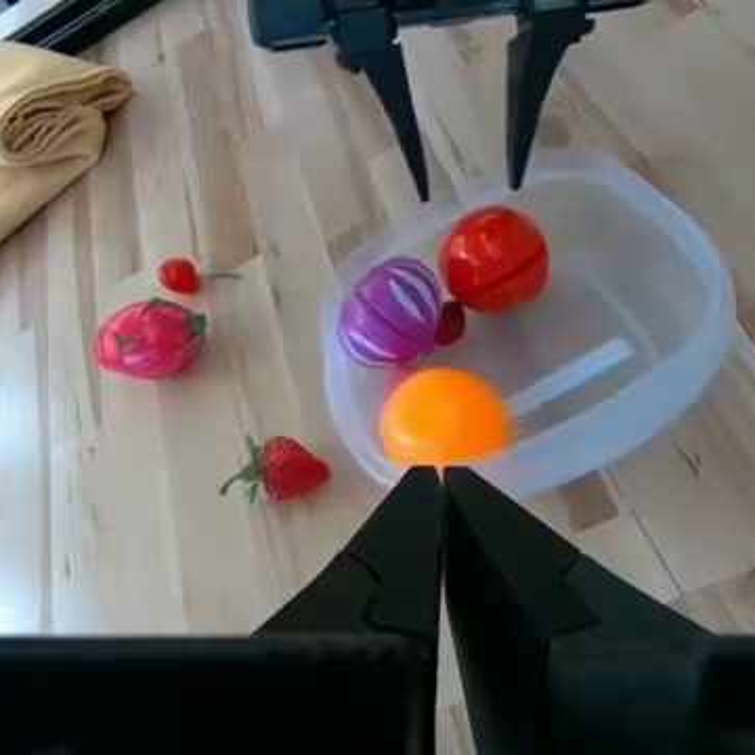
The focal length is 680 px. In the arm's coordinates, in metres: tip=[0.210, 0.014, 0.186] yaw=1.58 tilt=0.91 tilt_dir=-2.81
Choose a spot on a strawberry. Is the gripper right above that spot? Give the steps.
Strawberry: pixel (284, 470)
Where the gripper would land: (605, 647)
Gap right in the image ≈ -0.141 m
Gap up in the image ≈ 0.089 m
Image right, in the arm's axes = (cos(yaw), sin(yaw)) = (cos(1.58), sin(1.58)) = (-0.009, 1.000)
Image up, in the arm's axes = (-sin(yaw), cos(yaw)) = (-1.000, -0.009)
Move = gap right · image right + gap up · image up = -0.141 · (-0.009, 1.000) + 0.089 · (-1.000, -0.009) = (-0.088, -0.142) m
Goal = tip + move = (0.210, 0.014) + (-0.088, -0.142) = (0.122, -0.128) m
Distance to move = √((-0.088)² + (-0.142)²) = 0.167 m
Lined up (within 0.02 m)? 0.167 ≥ 0.02, so no
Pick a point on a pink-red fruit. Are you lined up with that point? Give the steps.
Pink-red fruit: pixel (149, 334)
Where the gripper would land: (605, 647)
Gap right in the image ≈ -0.225 m
Gap up in the image ≈ 0.178 m
Image right, in the arm's axes = (cos(yaw), sin(yaw)) = (cos(1.58), sin(1.58)) = (-0.009, 1.000)
Image up, in the arm's axes = (-sin(yaw), cos(yaw)) = (-1.000, -0.009)
Move = gap right · image right + gap up · image up = -0.225 · (-0.009, 1.000) + 0.178 · (-1.000, -0.009) = (-0.176, -0.227) m
Goal = tip + move = (0.210, 0.014) + (-0.176, -0.227) = (0.034, -0.213) m
Distance to move = √((-0.176)² + (-0.227)²) = 0.287 m
Lined up (within 0.02 m)? 0.287 ≥ 0.02, so no
